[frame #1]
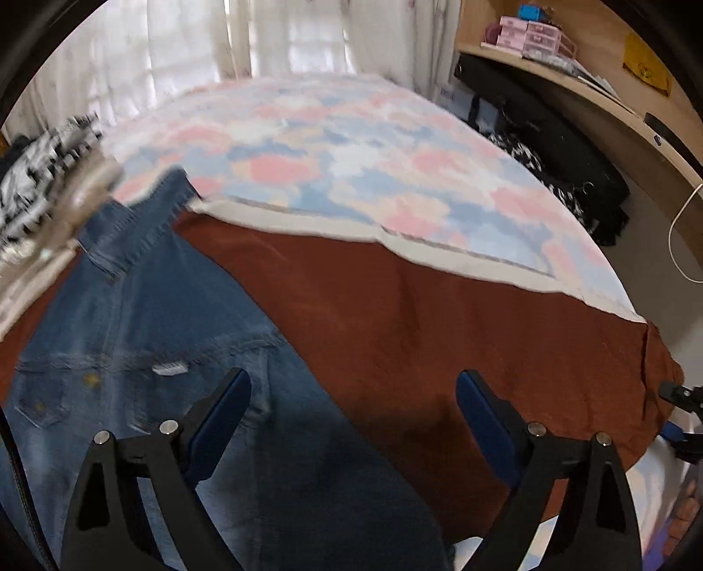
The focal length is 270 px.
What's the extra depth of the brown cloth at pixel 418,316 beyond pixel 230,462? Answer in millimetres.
The gap is 64 millimetres.

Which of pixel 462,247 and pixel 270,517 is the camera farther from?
pixel 462,247

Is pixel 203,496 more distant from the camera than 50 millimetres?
yep

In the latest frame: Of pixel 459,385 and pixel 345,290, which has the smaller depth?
Going with pixel 459,385.

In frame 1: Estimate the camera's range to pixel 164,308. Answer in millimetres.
It's about 189 millimetres away.

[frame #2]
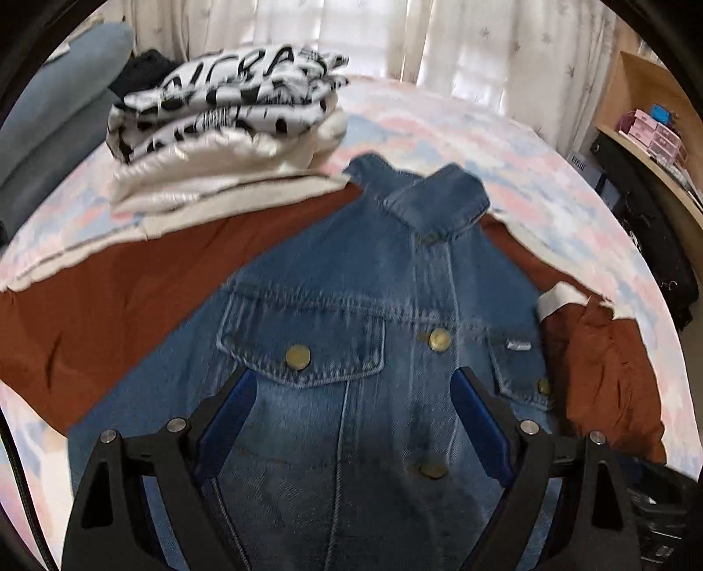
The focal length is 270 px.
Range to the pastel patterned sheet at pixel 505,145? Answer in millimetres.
The depth is 534 millimetres.

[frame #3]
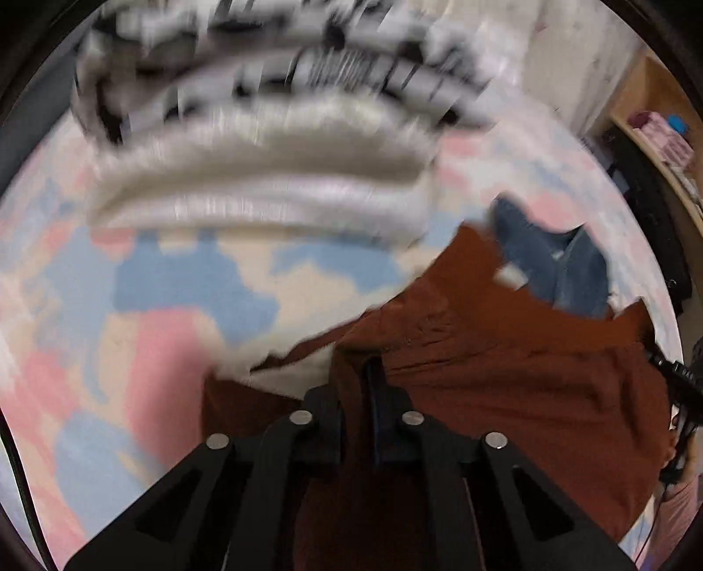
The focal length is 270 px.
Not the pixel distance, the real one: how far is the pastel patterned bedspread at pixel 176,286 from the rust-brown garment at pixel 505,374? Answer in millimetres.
I get 196 millimetres.

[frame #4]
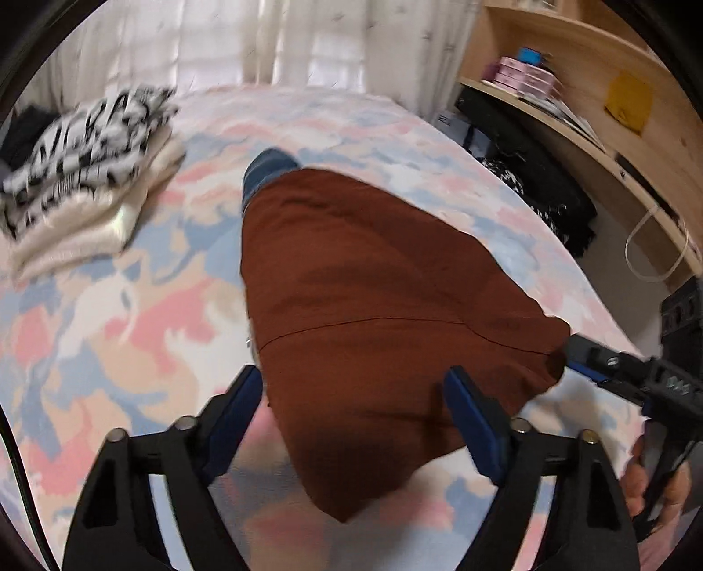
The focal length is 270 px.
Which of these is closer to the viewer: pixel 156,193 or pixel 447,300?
Should be pixel 447,300.

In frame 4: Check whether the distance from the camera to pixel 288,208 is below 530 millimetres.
yep

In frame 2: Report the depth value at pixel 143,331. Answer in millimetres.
160 millimetres from the camera.

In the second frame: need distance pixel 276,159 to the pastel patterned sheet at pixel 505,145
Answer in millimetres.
Just about 609 millimetres.

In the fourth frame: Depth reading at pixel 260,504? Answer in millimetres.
Its depth is about 138 millimetres.

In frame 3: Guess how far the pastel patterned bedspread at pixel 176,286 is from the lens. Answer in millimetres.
140 millimetres from the camera.

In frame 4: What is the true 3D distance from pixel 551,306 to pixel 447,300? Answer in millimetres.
It comes to 245 millimetres.

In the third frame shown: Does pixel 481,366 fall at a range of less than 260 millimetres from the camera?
yep

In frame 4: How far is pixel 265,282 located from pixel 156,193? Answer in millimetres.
They're about 328 millimetres apart.

